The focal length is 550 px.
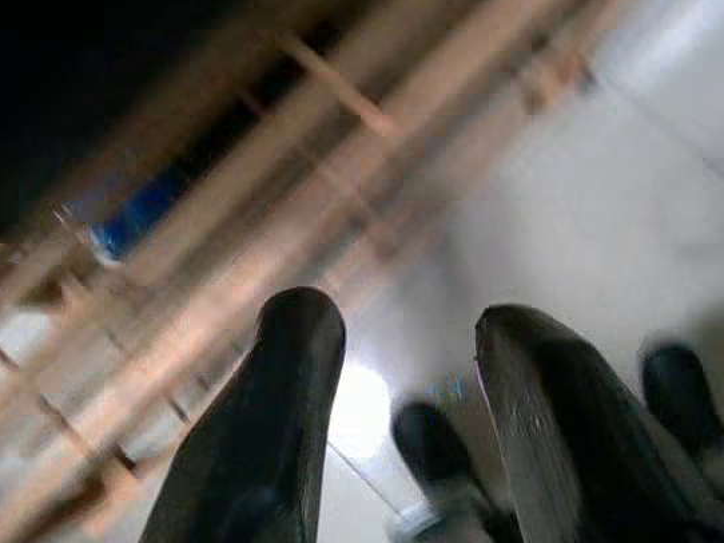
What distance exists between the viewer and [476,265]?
2.258ft

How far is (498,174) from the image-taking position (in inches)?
27.24

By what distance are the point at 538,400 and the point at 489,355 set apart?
2.9cm

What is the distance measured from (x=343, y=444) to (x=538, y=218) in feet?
1.230

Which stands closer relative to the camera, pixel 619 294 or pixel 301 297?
pixel 301 297

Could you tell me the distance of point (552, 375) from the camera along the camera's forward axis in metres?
0.072

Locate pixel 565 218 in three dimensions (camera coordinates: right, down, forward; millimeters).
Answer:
(256, -66, 680)

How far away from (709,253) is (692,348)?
0.118 m

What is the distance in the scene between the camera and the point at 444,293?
2.273ft

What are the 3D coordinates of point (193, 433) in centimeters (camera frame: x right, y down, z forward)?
(-2.1, 2.0, 6.8)

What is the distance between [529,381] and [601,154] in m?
0.685

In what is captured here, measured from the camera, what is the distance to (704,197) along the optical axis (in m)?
0.666

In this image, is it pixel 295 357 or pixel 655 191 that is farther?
pixel 655 191

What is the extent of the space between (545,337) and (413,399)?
0.618 metres

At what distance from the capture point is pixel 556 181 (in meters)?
0.684

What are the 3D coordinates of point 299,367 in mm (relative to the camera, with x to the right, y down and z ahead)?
(-8, 13, 73)

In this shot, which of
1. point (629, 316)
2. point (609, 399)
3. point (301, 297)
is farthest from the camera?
point (629, 316)

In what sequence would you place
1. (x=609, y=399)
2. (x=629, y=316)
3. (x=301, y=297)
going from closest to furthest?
1. (x=609, y=399)
2. (x=301, y=297)
3. (x=629, y=316)

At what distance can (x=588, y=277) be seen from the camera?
66.9cm

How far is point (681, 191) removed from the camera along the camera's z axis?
0.669 m

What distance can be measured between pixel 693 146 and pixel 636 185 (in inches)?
3.38

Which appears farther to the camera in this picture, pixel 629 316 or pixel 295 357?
pixel 629 316

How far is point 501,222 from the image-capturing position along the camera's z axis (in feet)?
2.256
